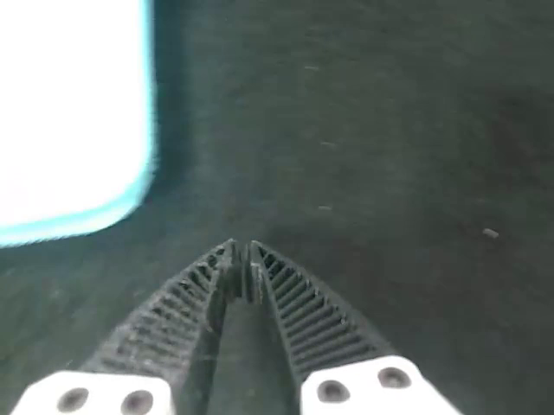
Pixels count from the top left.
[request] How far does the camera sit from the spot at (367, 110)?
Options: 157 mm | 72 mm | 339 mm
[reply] 157 mm
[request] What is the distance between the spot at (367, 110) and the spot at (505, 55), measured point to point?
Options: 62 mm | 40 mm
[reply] 62 mm
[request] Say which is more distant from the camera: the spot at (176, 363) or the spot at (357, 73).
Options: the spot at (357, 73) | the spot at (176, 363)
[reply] the spot at (357, 73)
